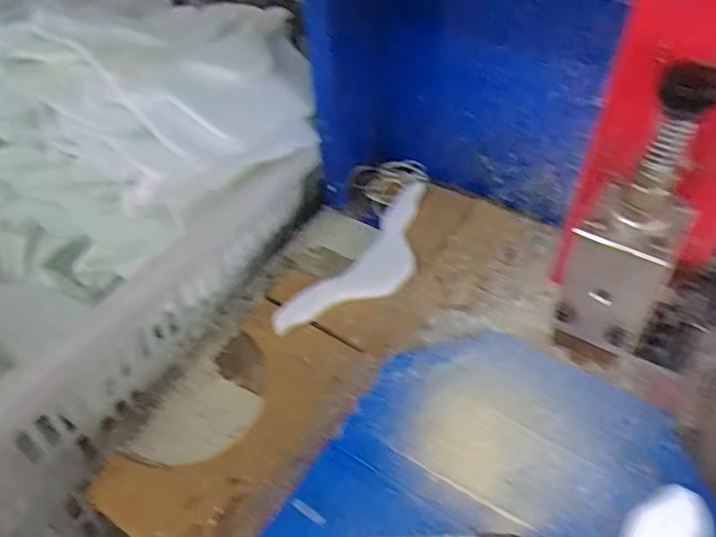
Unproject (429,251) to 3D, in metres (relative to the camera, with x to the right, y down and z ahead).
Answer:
(0.077, -0.018, 0.624)

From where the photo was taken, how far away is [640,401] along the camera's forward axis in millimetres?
519

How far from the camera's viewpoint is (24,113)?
0.636m

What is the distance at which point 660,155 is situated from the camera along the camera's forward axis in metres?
0.197

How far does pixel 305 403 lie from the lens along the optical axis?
0.542 metres

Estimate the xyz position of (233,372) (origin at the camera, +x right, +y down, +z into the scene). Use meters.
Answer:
(-0.119, 0.099, 0.552)

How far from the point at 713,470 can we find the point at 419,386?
254 mm

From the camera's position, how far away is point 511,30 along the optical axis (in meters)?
0.535

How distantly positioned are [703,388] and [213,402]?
43.8 cm

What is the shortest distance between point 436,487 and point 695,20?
0.387 m

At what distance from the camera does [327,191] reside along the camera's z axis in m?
0.679

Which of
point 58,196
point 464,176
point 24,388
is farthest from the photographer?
point 58,196

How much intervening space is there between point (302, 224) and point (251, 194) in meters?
0.100

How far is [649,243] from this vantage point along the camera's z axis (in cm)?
21.3

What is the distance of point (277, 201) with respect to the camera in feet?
2.141

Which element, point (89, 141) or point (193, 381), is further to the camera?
point (89, 141)

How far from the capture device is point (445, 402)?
0.510 meters

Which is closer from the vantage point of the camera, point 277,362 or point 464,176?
point 277,362

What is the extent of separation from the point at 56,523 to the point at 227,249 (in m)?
0.320

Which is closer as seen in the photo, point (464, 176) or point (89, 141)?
point (89, 141)

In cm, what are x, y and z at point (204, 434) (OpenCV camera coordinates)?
(-14.1, 15.3, 53.2)

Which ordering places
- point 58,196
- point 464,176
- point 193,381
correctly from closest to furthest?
1. point 193,381
2. point 464,176
3. point 58,196

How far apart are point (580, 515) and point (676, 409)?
14.2 centimetres
